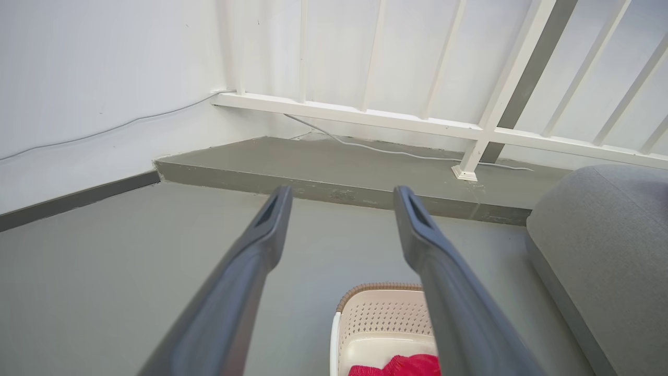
Range to pixel 363,359? Roughly 46.9 cm.
Camera-to-pixel 482,213 range? 80.9 cm or so.
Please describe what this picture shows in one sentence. The picture shows two dark gripper fingers above a grey floor, with a light-coloured basket holding red material below, a grey upholstered object to the right, and a white railing along a raised ledge in front of a white wall.
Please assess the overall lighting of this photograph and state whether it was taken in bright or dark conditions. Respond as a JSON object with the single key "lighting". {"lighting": "bright"}
The cream perforated basket at 381,318 is how far from the camera? It's roughly 48.7 cm from the lens.
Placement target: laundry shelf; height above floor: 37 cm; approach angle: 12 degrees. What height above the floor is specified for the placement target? 37 cm
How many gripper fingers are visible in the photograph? Two fingers
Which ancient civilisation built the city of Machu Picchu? The Inca civilisation
is the grey seat at 605,245 closer than 30 cm to the camera no
